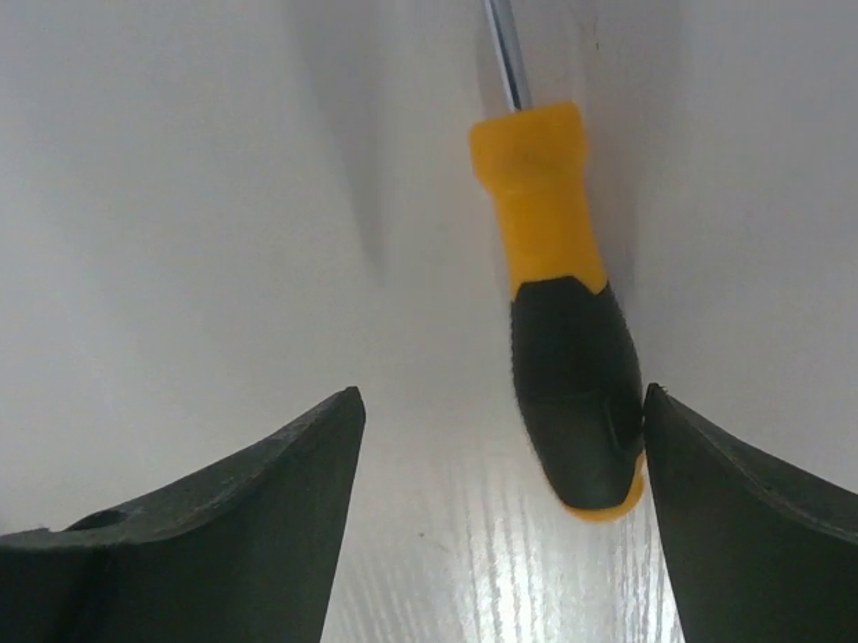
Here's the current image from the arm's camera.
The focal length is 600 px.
[INFO] the screwdriver distance (gripper tips): 0.02 metres
